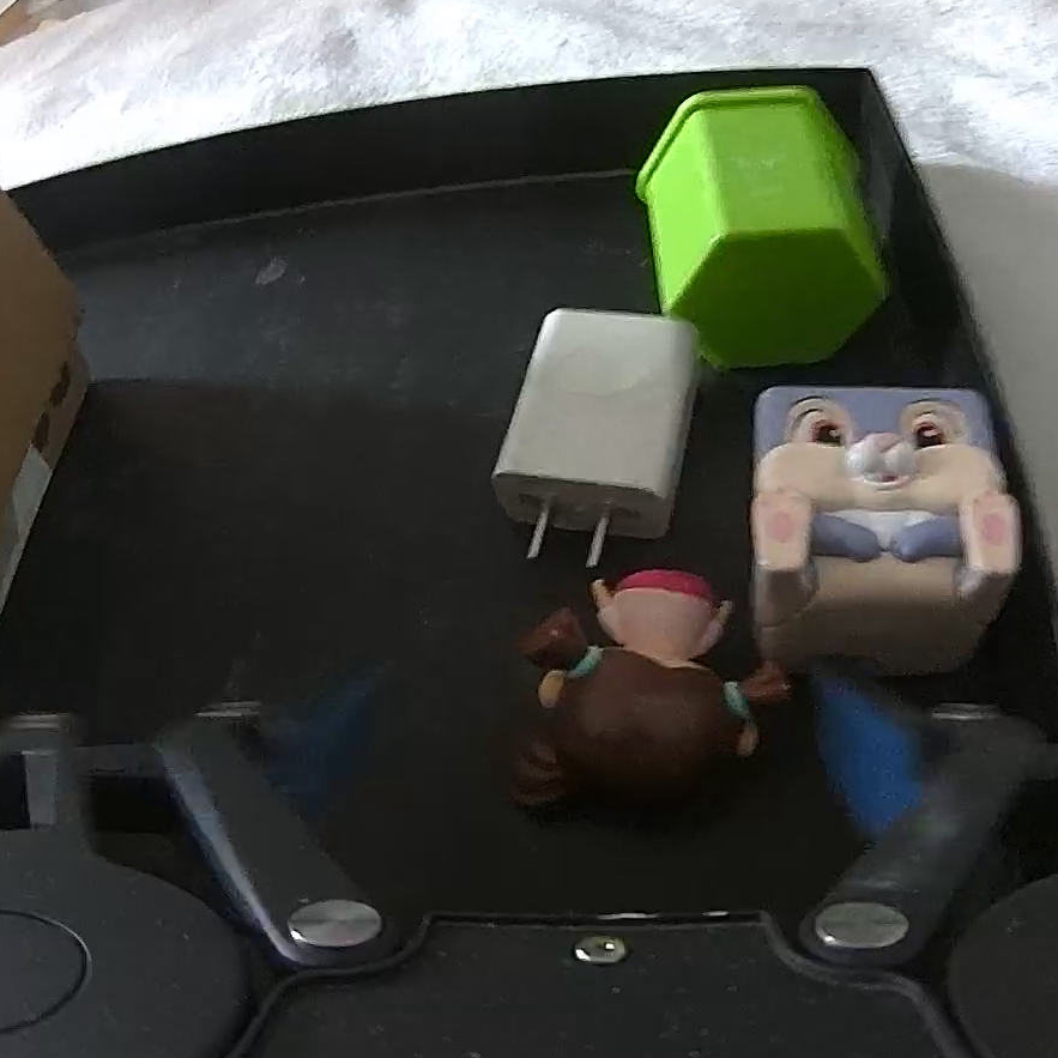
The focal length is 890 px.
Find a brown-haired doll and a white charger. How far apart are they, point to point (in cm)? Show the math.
Brown-haired doll: pixel (638, 706), depth: about 12.6 cm
White charger: pixel (602, 430), depth: about 16.7 cm
Offset in the image plane: about 4.1 cm
Depth offset = 16.7 - 12.6 = 4.1 cm
Distance = sqrt(offset in the image plane^2 + depth offset^2) = sqrt(4.1^2 + 4.1^2) = 5.8 cm
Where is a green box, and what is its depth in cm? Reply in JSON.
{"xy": [757, 239], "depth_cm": 16.4}
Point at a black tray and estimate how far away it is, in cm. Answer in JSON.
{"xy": [338, 406], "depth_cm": 20.2}
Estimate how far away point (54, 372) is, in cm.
19.1
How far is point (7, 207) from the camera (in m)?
0.172
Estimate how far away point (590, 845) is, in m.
0.132
